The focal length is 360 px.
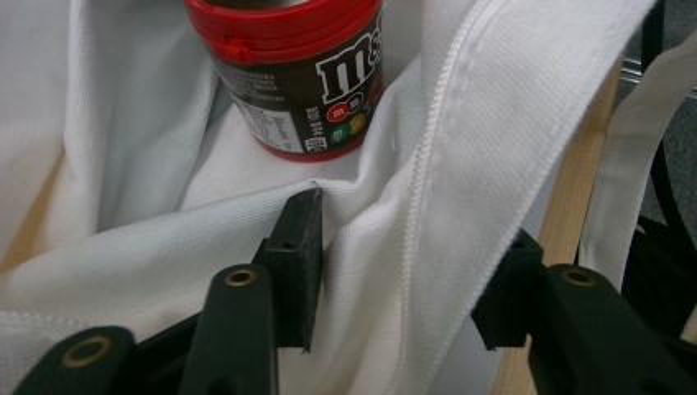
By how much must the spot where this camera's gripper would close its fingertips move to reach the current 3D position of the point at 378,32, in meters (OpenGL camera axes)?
(0.001, 0.065, -0.009)

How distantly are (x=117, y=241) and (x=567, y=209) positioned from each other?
0.169 meters

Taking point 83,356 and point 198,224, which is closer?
point 83,356

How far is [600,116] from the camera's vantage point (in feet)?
0.564

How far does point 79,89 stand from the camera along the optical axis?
12.4cm

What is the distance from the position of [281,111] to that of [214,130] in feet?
0.181

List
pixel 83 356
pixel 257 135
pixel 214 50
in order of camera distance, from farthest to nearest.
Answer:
pixel 257 135, pixel 214 50, pixel 83 356

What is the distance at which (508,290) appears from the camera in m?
0.075

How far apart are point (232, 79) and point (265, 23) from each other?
3.0 centimetres

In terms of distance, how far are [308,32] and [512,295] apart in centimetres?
8.5

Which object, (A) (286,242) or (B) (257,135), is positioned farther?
(B) (257,135)

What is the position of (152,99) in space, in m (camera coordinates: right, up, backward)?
(-0.084, 0.042, -0.151)

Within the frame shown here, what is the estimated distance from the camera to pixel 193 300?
0.098 meters

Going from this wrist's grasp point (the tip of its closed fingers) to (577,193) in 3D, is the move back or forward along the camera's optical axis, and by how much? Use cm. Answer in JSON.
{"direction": "forward", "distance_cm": 4.6}

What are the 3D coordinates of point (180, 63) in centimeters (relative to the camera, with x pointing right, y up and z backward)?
(-7.5, 6.0, -15.7)

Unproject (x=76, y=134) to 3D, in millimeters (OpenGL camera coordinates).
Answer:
(-96, 22, -125)

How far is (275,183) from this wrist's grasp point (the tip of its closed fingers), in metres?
0.059

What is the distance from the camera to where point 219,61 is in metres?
0.112

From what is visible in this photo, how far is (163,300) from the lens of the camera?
0.097 m

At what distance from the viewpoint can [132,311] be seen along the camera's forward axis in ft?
0.311

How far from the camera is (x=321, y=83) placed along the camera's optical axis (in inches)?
4.59

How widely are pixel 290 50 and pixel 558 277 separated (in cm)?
8.8

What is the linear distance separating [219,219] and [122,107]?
88mm

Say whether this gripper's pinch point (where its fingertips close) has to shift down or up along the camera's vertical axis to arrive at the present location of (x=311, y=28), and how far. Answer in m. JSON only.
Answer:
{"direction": "up", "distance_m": 0.054}

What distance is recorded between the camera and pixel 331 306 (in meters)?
0.091

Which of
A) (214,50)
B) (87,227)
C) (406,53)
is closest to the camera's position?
(214,50)

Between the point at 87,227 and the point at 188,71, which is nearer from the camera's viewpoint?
the point at 87,227
